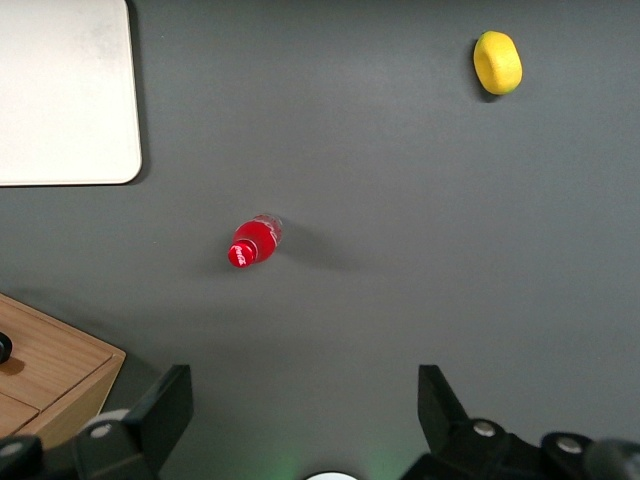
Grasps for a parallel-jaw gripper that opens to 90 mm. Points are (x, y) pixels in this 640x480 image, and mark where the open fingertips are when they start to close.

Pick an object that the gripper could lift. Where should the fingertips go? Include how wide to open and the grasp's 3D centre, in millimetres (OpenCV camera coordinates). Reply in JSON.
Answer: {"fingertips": [[248, 218], [252, 280]], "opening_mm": 71, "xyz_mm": [-83, 10, 433]}

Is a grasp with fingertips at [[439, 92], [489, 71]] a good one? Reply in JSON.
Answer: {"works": false, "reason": "finger_hits_object"}

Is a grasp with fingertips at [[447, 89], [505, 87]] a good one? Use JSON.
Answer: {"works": false, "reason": "finger_hits_object"}

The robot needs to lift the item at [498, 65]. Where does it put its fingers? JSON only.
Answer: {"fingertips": [[465, 67], [523, 65]]}

